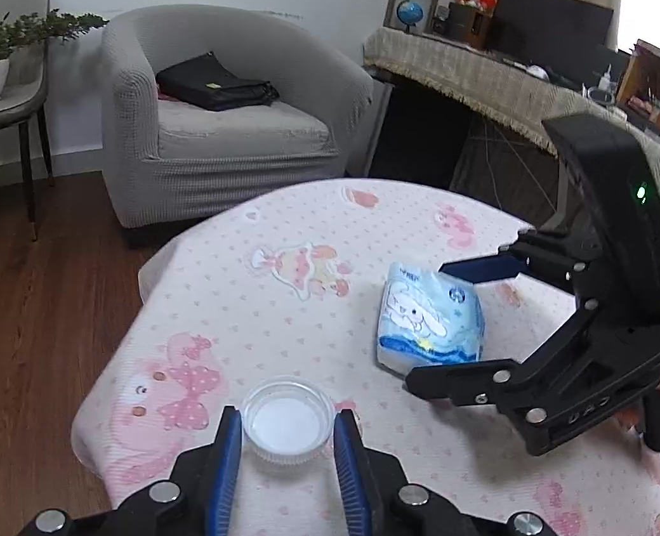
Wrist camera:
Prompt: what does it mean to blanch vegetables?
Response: boil briefly, then cool in ice water

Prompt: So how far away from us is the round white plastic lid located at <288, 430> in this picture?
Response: 12.0 centimeters.

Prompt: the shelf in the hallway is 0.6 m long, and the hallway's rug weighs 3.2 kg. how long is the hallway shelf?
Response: the hallway shelf is 0.6 m long.

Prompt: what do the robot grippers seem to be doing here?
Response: they seem to be picking up or moving small items on the table.

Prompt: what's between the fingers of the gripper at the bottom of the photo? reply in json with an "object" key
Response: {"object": "small round clear plastic container or lid"}

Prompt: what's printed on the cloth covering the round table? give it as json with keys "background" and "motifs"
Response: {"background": "white", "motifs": ["pink cartoon characters", "small hearts or dots"]}

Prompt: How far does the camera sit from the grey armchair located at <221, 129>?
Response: 88.0 centimeters.

